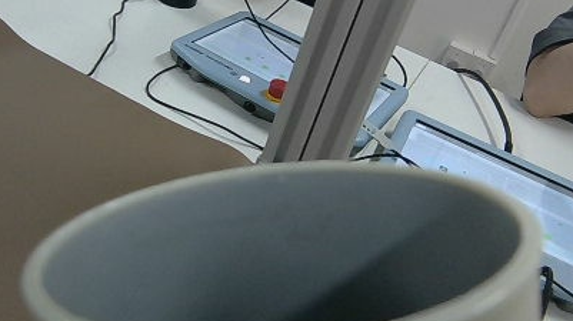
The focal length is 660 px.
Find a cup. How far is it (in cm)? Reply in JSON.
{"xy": [310, 303], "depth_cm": 15.4}
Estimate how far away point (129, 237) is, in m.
0.14
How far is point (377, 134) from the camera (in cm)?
83.5
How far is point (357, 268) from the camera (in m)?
0.15
